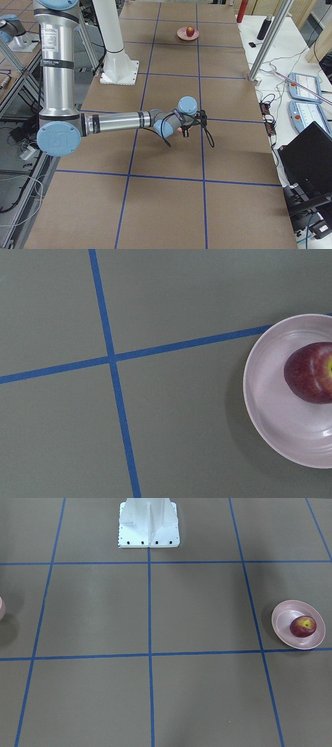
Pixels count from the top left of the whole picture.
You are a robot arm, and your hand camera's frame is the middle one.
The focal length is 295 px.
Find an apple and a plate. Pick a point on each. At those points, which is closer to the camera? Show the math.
Apple: pixel (313, 372), depth ≈ 34.3 cm
Plate: pixel (274, 409), depth ≈ 40.1 cm
Depths: 34.3 < 40.1
Closer to the camera: apple
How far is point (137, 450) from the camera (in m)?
0.40
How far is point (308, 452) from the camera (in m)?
0.39
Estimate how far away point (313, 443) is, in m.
0.39
